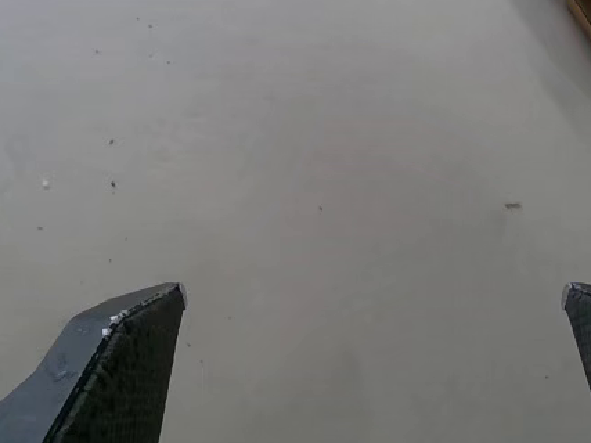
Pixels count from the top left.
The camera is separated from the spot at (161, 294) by 9 centimetres.
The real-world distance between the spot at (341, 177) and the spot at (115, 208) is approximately 7 centimetres.
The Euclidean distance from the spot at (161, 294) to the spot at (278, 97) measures 11 centimetres.
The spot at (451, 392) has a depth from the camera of 14 centimetres.
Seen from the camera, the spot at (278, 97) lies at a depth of 18 centimetres.
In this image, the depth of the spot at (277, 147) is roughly 17 centimetres.
